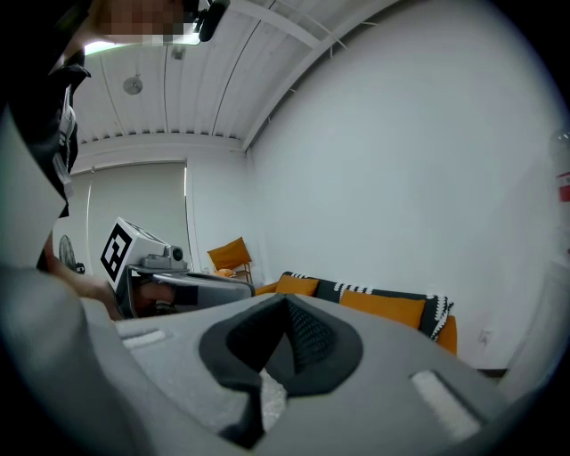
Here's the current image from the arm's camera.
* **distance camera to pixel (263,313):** 82 mm.
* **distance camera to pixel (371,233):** 745 mm.
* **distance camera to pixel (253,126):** 1586 mm.
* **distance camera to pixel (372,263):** 748 mm.
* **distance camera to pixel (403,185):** 570 mm.
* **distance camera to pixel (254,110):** 1580 mm.
